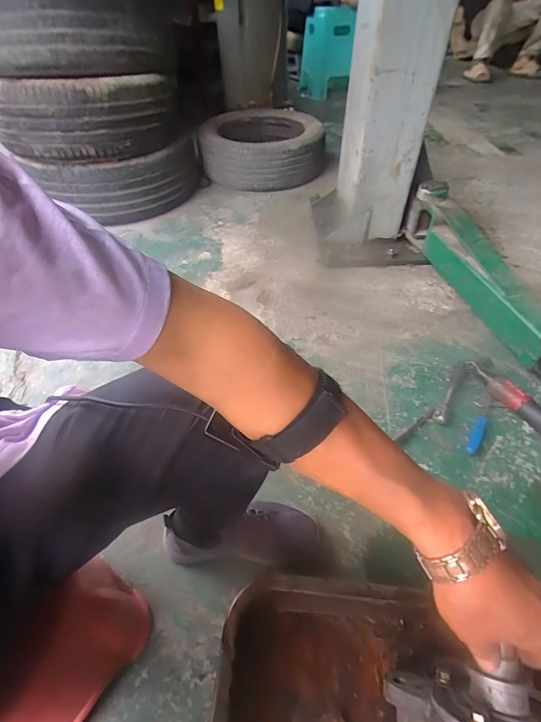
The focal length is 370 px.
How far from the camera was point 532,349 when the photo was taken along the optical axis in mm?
826

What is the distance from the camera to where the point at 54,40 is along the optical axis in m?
1.006

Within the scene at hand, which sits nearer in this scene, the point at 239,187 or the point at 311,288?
the point at 311,288

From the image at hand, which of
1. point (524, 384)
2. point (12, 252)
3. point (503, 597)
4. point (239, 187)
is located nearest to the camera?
point (12, 252)

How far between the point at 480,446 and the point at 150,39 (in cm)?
139.3

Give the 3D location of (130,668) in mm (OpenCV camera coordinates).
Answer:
(-206, 454, 541)

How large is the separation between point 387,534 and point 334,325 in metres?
0.548

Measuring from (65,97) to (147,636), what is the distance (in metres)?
1.331

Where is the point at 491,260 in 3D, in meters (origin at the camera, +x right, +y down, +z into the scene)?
(0.556, -0.254, 0.924)

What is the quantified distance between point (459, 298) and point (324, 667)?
37.72 inches

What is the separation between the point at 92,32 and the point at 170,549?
1313 millimetres

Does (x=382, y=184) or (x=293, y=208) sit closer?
(x=382, y=184)

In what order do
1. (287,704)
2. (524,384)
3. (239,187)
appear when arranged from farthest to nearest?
(239,187) → (524,384) → (287,704)

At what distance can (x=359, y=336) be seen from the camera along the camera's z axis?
980 mm

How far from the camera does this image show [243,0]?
1514 mm

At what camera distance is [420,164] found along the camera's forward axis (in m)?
1.028

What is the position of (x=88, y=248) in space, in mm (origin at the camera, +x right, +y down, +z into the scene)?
(-93, -57, 188)

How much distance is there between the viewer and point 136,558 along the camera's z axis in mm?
637

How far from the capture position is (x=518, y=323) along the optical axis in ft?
2.796

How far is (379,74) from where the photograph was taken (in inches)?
33.60

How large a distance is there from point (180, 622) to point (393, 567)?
0.357 m

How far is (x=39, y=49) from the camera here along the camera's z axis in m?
1.009

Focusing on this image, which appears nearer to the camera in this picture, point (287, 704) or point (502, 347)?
point (287, 704)
